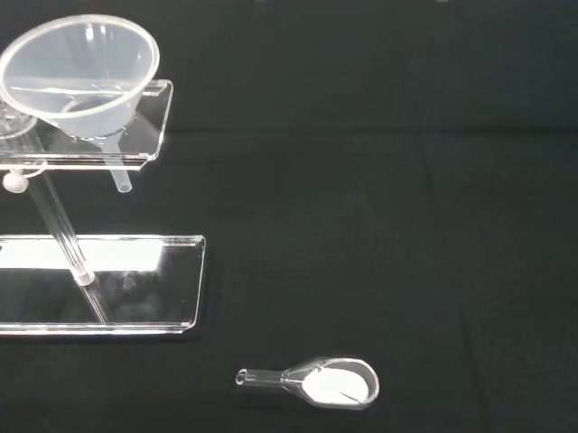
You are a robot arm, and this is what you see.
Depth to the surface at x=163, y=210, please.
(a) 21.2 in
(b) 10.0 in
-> (a)
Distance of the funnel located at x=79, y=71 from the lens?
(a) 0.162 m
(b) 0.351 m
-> (b)
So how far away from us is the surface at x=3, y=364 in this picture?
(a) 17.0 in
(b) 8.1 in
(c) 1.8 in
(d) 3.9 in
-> (a)
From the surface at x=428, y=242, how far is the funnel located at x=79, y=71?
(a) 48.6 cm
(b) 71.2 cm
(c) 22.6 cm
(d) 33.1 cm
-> (d)
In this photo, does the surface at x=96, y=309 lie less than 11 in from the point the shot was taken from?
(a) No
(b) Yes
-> (a)
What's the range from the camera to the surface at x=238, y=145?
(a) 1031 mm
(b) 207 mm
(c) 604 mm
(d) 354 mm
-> (c)
